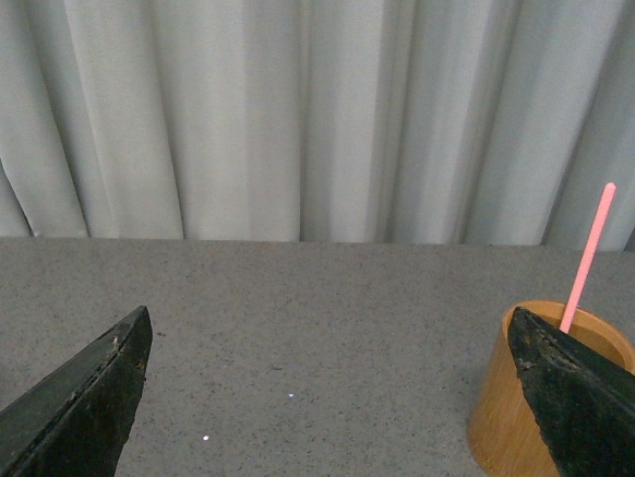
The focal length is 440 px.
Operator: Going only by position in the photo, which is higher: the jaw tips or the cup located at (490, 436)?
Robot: The jaw tips are higher in the photo.
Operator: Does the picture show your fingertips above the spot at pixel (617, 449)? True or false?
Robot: True.
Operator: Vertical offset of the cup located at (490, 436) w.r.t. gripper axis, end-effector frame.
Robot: Estimate: 24.4 cm down.
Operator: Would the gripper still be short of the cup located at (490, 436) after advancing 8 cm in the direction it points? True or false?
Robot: true
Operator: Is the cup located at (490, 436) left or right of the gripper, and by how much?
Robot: About 15.1 cm right.
